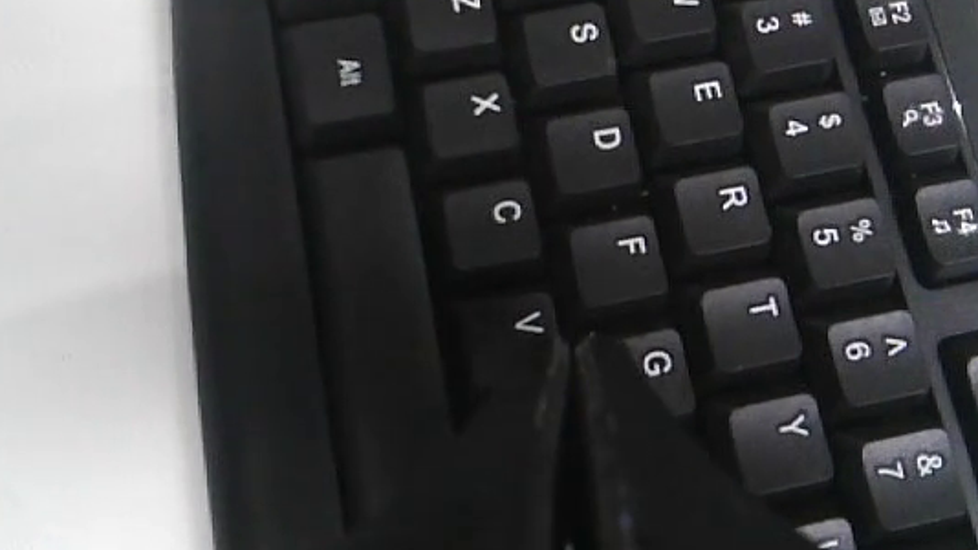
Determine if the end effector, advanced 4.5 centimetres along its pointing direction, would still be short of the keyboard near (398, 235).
no

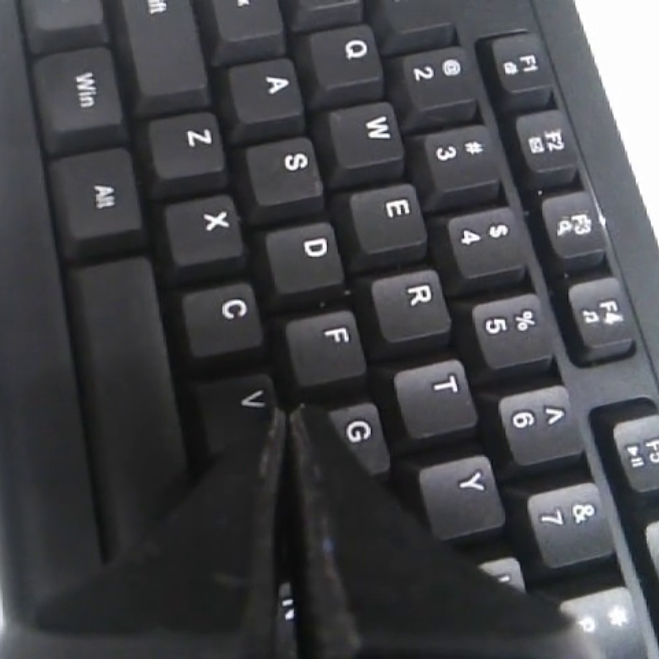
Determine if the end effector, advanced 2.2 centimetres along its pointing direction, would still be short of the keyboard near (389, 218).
yes

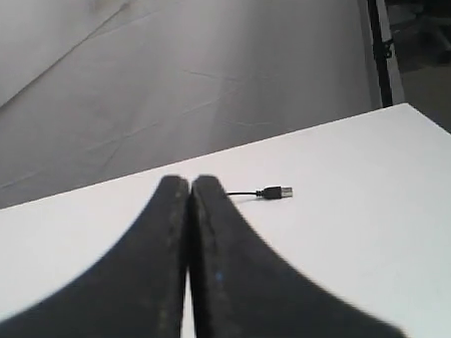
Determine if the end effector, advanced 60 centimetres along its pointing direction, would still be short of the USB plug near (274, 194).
no

